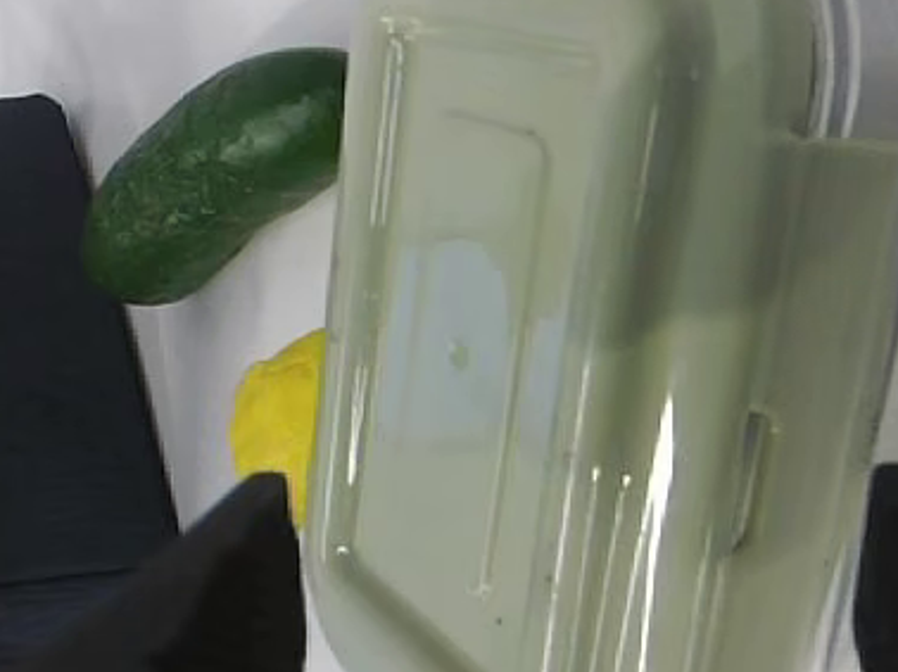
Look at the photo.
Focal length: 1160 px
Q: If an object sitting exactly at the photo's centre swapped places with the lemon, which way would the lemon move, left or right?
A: Right
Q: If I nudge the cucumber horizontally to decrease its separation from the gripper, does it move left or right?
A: Right
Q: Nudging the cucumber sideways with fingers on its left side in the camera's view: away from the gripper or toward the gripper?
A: Toward the gripper
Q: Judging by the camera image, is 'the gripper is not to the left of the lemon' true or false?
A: True
